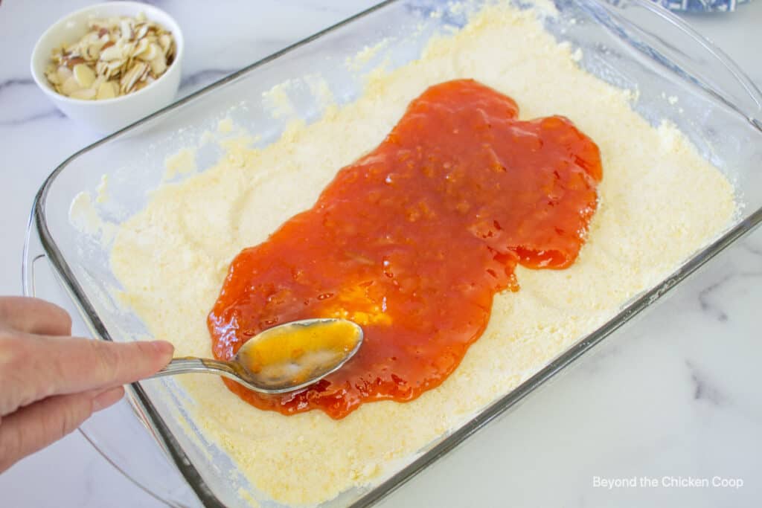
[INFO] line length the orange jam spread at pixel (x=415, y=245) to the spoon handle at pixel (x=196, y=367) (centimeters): 15
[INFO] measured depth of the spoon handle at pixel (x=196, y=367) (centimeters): 54
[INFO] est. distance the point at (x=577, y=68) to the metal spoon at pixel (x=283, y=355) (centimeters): 29
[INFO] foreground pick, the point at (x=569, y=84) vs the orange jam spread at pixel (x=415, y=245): orange jam spread at pixel (x=415, y=245)
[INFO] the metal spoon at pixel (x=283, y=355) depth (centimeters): 57
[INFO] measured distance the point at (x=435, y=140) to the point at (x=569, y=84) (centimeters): 11
